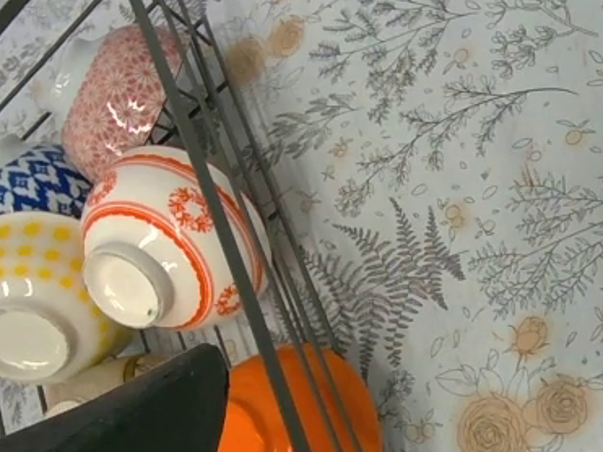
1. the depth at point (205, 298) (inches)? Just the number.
15.6
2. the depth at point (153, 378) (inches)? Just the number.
4.9
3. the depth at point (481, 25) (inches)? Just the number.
15.9
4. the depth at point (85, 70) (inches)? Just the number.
17.3
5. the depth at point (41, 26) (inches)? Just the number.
27.6
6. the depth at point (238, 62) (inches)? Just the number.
20.8
